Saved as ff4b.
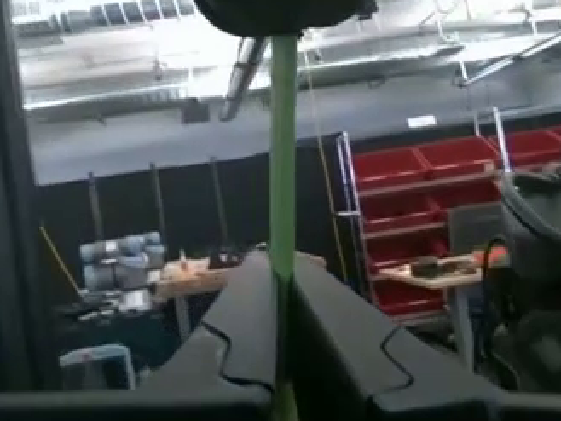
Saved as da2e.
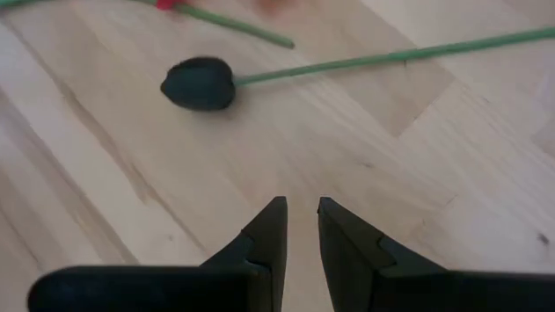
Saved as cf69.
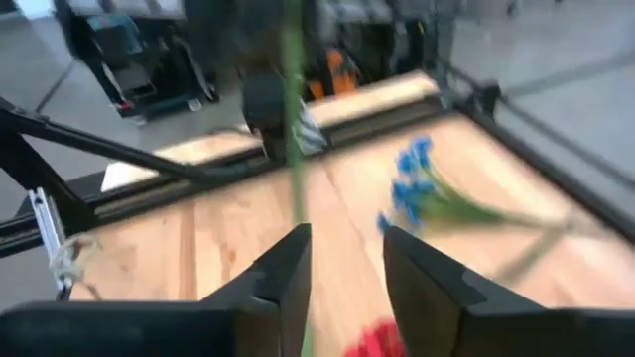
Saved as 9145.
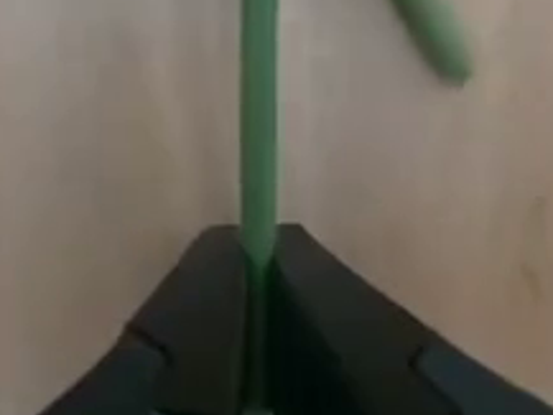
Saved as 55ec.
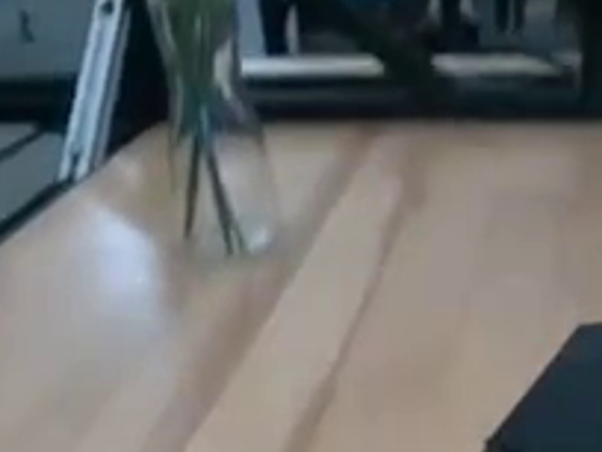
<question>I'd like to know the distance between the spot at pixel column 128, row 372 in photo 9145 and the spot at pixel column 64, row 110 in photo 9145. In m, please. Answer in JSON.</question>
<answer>{"estimate_m": 0.04}</answer>
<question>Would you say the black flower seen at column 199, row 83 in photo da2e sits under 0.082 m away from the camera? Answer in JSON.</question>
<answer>{"estimate": false}</answer>
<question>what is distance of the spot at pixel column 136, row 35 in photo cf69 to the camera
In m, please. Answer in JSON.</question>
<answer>{"estimate_m": 2.12}</answer>
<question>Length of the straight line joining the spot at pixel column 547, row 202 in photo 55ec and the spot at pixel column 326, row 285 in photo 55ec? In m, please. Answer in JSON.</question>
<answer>{"estimate_m": 0.15}</answer>
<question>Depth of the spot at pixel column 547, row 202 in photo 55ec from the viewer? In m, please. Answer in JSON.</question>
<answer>{"estimate_m": 0.56}</answer>
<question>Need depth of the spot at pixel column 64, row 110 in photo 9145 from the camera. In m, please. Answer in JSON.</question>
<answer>{"estimate_m": 0.10}</answer>
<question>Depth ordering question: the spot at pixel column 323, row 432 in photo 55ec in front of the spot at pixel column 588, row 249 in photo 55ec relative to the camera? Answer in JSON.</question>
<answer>{"estimate": true}</answer>
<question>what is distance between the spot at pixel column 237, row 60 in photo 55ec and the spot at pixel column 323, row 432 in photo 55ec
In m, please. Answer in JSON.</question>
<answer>{"estimate_m": 0.22}</answer>
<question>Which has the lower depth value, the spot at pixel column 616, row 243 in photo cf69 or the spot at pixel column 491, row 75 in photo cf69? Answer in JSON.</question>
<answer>{"estimate": "spot at pixel column 616, row 243 in photo cf69"}</answer>
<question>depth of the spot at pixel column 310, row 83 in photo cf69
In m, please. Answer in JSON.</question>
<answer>{"estimate_m": 1.77}</answer>
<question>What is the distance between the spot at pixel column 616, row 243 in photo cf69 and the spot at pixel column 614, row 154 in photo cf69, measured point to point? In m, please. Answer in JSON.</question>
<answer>{"estimate_m": 1.69}</answer>
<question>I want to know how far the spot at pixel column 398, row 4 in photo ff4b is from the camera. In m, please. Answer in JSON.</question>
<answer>{"estimate_m": 4.46}</answer>
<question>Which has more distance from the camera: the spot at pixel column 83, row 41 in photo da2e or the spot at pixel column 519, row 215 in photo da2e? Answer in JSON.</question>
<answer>{"estimate": "spot at pixel column 83, row 41 in photo da2e"}</answer>
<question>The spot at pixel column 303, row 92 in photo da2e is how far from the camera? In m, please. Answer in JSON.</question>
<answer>{"estimate_m": 0.18}</answer>
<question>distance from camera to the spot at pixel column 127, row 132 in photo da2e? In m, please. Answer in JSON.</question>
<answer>{"estimate_m": 0.21}</answer>
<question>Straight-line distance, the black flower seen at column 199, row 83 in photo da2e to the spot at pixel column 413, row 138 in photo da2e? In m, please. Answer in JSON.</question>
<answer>{"estimate_m": 0.13}</answer>
